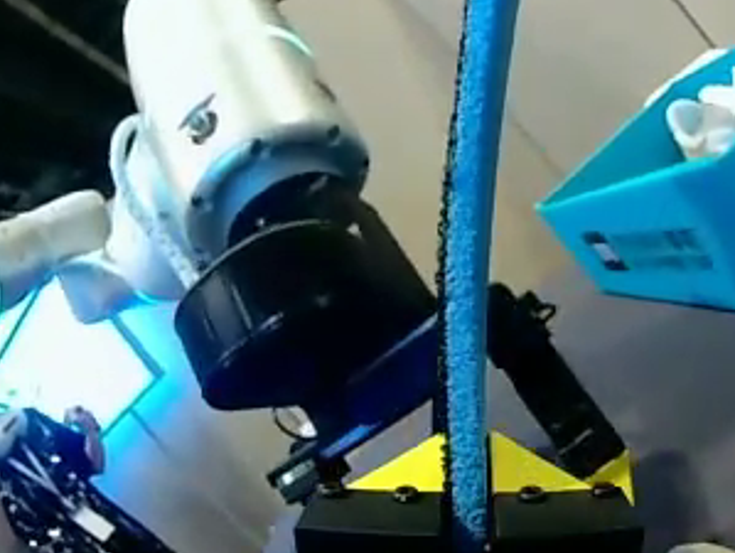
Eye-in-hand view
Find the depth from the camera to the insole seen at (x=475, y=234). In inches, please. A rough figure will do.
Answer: 3 in
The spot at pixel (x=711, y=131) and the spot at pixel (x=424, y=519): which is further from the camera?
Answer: the spot at pixel (x=711, y=131)
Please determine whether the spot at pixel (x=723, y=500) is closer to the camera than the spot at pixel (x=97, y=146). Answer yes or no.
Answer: yes
